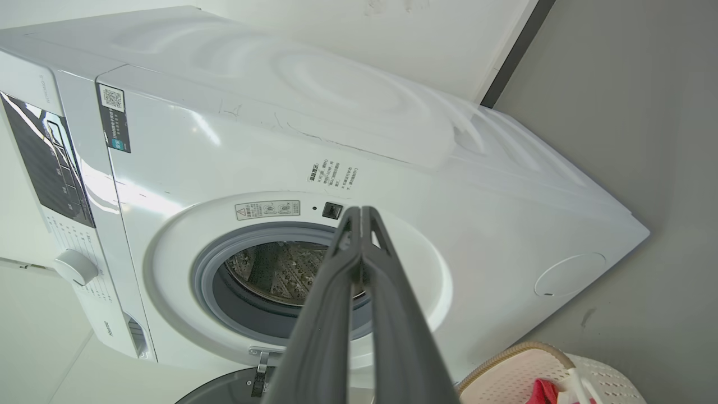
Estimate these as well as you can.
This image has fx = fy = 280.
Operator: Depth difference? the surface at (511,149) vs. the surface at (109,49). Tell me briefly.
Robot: Around 8.2 in, I think.
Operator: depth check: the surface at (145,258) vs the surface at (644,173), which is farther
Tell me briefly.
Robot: The surface at (644,173) is the more distant one.
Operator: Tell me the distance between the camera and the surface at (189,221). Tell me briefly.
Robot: 13.9 in or so.
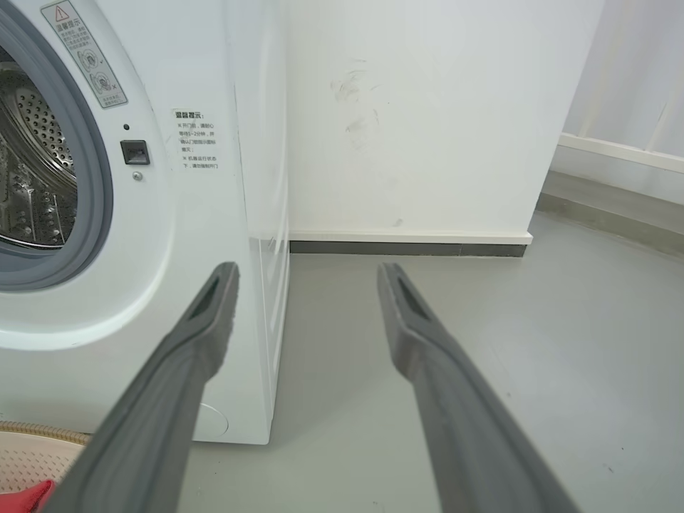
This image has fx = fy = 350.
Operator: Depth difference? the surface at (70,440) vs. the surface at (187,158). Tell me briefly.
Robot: Around 4.4 in, I think.
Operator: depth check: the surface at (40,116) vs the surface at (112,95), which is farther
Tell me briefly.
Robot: The surface at (40,116) is the more distant one.
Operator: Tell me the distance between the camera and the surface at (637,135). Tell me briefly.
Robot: 51.7 in or so.
